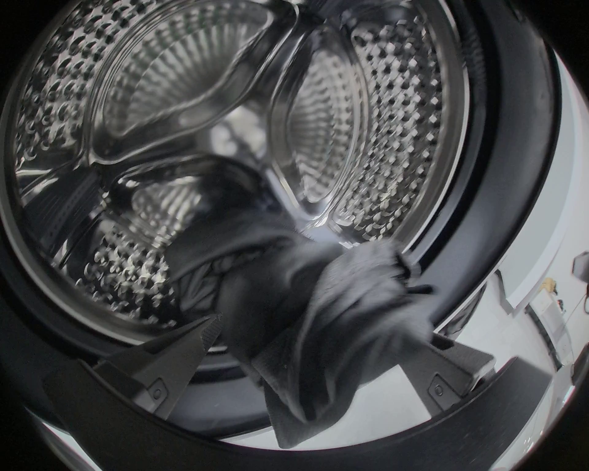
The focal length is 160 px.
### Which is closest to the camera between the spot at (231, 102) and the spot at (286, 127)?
the spot at (231, 102)

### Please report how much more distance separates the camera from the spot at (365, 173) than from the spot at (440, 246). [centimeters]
19.3 cm

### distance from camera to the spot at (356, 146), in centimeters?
29.6 cm

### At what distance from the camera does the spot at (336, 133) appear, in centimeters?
27.7 cm

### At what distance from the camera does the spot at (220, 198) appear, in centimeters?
27.3 cm

